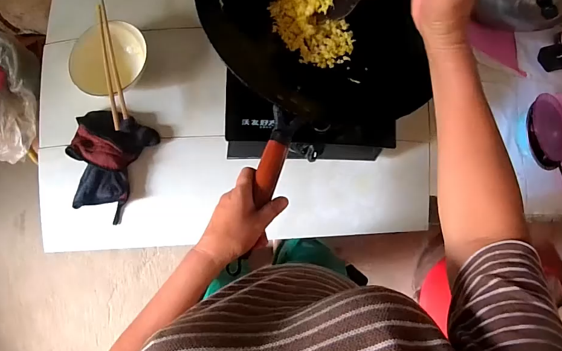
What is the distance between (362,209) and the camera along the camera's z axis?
0.740 metres

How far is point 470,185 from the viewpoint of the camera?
32.6 centimetres

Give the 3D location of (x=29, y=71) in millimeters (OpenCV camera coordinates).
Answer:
(-547, -255, 670)

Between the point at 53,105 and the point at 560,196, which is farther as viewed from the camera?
the point at 560,196

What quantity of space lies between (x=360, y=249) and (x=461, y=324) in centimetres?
132.7

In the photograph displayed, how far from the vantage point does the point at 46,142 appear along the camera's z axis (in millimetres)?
606

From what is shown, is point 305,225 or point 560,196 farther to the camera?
point 560,196

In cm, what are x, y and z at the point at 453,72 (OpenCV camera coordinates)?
(16.2, -10.3, 31.9)

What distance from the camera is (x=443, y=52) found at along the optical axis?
318mm

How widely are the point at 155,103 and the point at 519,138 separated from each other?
820 mm

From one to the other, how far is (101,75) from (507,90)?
0.871m

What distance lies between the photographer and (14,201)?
1265 millimetres

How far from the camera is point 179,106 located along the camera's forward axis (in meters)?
0.674

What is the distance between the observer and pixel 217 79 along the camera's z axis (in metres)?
0.705

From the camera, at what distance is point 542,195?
0.796 metres

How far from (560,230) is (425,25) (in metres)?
1.413

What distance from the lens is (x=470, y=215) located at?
32.9 cm

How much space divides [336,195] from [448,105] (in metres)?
0.419

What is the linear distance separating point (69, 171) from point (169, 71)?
0.866ft

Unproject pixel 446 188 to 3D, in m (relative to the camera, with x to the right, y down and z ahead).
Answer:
(0.166, 0.009, 0.349)
